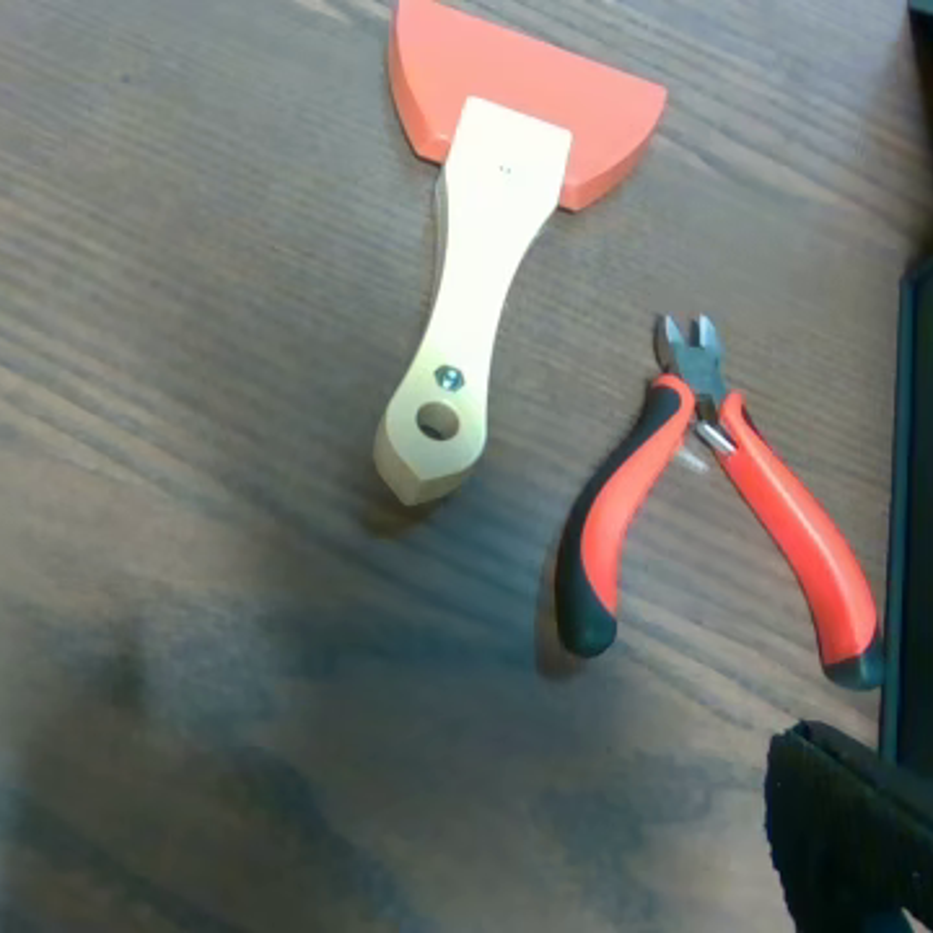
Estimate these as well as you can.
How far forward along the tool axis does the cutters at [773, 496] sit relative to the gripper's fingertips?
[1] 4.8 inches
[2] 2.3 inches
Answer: 1
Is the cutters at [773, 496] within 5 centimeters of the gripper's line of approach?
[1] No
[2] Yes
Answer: 1
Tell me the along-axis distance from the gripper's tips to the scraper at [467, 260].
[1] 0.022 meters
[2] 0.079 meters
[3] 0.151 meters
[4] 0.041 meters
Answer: 3
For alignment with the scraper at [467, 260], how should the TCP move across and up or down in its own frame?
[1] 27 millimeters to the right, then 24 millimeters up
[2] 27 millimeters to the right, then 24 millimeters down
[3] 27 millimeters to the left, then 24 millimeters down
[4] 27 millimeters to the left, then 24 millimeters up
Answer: 1
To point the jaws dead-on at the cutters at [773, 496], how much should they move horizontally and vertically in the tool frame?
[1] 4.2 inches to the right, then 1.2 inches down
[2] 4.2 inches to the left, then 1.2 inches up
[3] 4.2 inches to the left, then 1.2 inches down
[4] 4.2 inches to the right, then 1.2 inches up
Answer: 1
